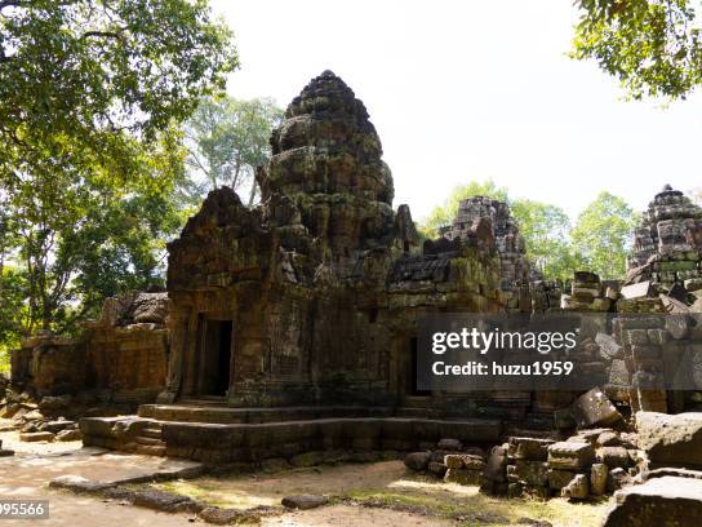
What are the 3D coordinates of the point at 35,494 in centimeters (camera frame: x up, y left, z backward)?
(-256, 350, -601)

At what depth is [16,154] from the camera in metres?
12.2

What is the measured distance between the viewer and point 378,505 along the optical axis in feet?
19.8

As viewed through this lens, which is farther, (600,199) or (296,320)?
(600,199)

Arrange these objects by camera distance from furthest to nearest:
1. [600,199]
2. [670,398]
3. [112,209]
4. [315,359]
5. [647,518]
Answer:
[600,199]
[112,209]
[315,359]
[670,398]
[647,518]

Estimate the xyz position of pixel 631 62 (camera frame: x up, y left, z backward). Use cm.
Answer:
(303, -423, -825)

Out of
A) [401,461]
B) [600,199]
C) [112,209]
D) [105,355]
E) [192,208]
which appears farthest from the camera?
[600,199]

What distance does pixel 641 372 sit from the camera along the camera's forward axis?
7.34 meters

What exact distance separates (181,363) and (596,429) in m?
7.16

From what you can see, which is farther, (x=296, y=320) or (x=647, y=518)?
(x=296, y=320)

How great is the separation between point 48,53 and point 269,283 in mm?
5549

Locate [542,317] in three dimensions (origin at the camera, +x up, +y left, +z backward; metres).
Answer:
(-0.97, -3.48, -9.93)

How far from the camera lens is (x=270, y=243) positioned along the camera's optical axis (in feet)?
32.0

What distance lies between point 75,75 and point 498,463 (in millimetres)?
9620

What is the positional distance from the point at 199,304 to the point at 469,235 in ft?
18.5

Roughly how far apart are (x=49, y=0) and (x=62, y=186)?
7.01 metres

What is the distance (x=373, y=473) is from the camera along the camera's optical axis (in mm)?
8214

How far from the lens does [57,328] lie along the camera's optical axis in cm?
2150

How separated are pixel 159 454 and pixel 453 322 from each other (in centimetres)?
563

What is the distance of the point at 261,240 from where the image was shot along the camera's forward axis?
9797 mm

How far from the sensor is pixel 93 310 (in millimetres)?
21636

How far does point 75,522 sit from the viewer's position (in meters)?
4.87

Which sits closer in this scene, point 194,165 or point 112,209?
point 112,209
